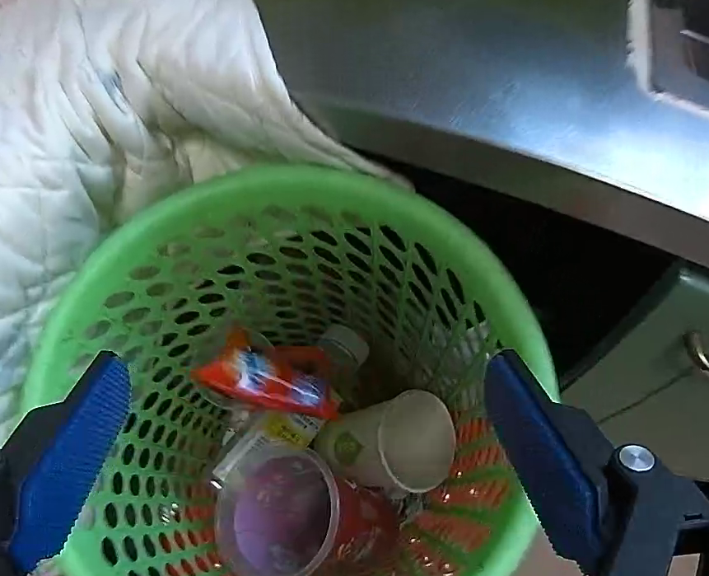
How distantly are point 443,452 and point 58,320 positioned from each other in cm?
25.7

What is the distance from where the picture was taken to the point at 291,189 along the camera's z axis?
278 millimetres

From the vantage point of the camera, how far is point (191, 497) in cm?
34.5

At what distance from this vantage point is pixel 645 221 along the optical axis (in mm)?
196

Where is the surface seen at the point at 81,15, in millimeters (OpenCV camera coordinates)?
(-178, -176, 261)

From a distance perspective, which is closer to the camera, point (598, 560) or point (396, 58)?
point (598, 560)

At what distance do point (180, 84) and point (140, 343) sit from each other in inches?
6.61

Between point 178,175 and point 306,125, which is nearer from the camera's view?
point 306,125

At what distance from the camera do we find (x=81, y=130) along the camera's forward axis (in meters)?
0.234

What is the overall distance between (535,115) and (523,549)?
0.187 meters

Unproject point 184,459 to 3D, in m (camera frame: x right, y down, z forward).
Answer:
(-0.130, 0.138, 0.368)

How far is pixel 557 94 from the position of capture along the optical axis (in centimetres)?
21.1

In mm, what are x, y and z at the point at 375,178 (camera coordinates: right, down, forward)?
(11, -59, 269)

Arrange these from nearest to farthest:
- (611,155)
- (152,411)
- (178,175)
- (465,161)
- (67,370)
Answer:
(611,155)
(465,161)
(67,370)
(178,175)
(152,411)

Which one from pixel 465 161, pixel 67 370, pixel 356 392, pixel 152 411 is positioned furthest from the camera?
pixel 356 392

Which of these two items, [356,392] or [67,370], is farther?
[356,392]

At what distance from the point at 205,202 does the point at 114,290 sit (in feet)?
0.250

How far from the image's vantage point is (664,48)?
219 millimetres

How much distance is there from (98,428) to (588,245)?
10.45 inches

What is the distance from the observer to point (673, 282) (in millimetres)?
224

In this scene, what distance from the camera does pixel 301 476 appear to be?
0.326 m

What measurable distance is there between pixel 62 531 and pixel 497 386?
0.095m

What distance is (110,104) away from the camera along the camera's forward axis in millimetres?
241
